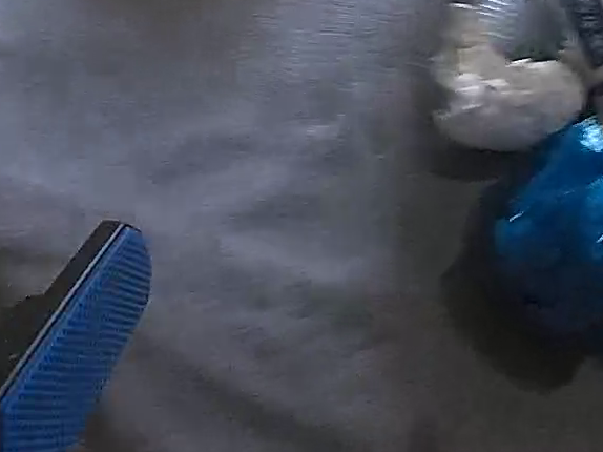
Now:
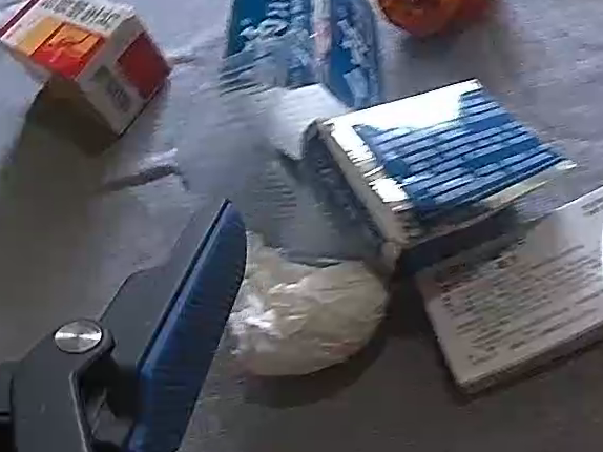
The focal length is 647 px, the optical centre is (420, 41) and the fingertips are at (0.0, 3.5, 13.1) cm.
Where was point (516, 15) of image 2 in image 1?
out of view
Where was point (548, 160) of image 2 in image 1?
out of view
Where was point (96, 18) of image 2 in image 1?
out of view
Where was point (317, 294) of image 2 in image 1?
[553, 79]
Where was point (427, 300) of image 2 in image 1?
[600, 120]
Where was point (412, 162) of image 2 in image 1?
out of view
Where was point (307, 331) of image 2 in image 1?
[530, 108]
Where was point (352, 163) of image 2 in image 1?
out of view
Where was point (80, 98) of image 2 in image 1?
out of view
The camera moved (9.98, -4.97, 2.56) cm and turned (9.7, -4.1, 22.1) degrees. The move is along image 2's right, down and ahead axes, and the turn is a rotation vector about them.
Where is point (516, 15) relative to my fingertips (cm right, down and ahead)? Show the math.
Same point in image 1: out of view, so can't triangulate
Estimated depth ≈ 31.6 cm
Right of the camera = (x - centre x) × depth / focal length = (516 - 420) × 31.6 / 647 = 4.7 cm
Down from the camera = (y - centre y) × depth / focal length = (15 - 41) × 31.6 / 647 = -1.3 cm
Offset = (right, down, depth) - fingertips = (4.7, -1.3, 31.6) - (0.0, 3.5, 13.1) = (4.7, -4.8, 18.5) cm
Is that point where the fingertips would close? no
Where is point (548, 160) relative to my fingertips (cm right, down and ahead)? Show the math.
Same point in image 1: out of view, so can't triangulate
Estimated depth ≈ 21.5 cm
Right of the camera ≈ 4.4 cm
Down from the camera ≈ 4.0 cm
Offset = (right, down, depth) - fingertips = (4.4, 4.0, 21.5) - (0.0, 3.5, 13.1) = (4.4, 0.5, 8.4) cm
Is that point where the fingertips would close? no
